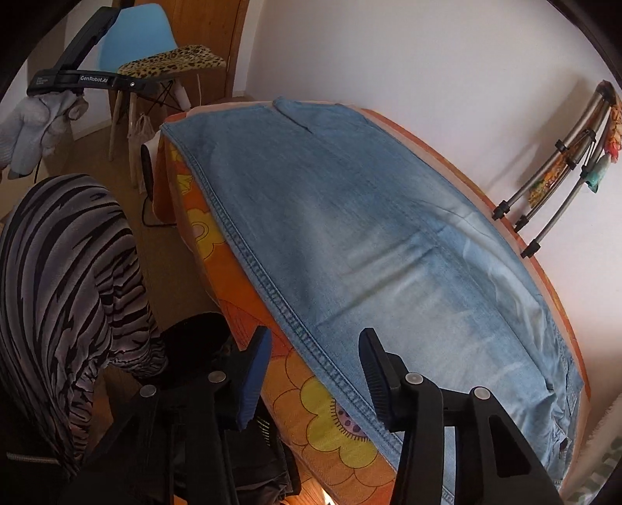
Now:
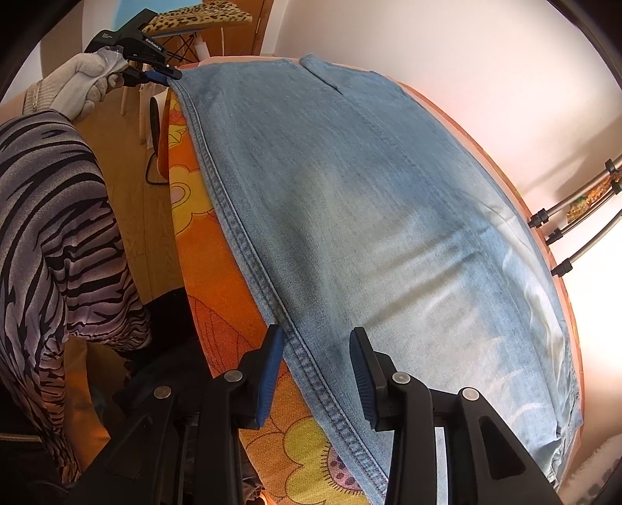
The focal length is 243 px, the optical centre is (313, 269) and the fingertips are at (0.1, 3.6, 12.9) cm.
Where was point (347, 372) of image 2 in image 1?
[336, 339]
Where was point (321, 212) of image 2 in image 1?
[305, 233]
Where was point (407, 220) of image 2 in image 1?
[372, 231]
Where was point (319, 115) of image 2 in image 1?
[295, 157]
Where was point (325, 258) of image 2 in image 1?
[312, 265]
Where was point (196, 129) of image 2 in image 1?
[202, 178]
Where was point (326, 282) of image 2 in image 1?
[315, 282]
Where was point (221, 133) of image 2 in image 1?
[224, 182]
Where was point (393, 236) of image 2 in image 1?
[362, 244]
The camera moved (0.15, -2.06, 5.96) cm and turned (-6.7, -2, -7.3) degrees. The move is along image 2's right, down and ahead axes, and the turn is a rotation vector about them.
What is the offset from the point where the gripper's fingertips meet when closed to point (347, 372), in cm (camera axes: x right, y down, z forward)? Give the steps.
Match in image 1: (336, 339)
Lens distortion: small
Without the rotation = (336, 339) rotated by (6.7, 2, 7.3) degrees = (337, 312)
Disparity in y = 312 - 372 = -60 px
Pixels from centre = 312 - 269 = 43 px
Depth = (focal length * move down - pixels from centre * move ahead) / disparity = (243 * (-2.06) - 43 * 5.96) / (-60) = (-500.58 - 256.28) / (-60) = -756.86 / (-60) = 12.6 cm
Right of the camera: about 1.9 cm
Down from the camera: about 5.8 cm
Offset = (right, down, depth) - fingertips = (1.9, 5.8, 12.6) - (0.1, 3.6, 12.9) = (1.8, 2.2, -0.3) cm
If I closed now, would that point be between the fingertips? no
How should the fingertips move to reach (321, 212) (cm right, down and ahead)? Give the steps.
Match in image 1: (305, 233)
Lens distortion: small
Without the rotation = (305, 233) rotated by (6.7, 2, 7.3) degrees = (320, 203)
Disparity in y = 203 - 212 = -9 px, too small to triangulate
Estimated depth: about 16.3 cm
Right of the camera = (x - centre x) * depth / focal length = (321 - 313) * 16.3 / 243 = 0.5 cm
Down from the camera = (y - centre y) * depth / focal length = (212 - 269) * 16.3 / 243 = -3.8 cm
Offset = (right, down, depth) - fingertips = (0.5, -3.8, 16.3) - (0.1, 3.6, 12.9) = (0.4, -7.4, 3.4) cm
If I closed now, would that point be between the fingertips? no
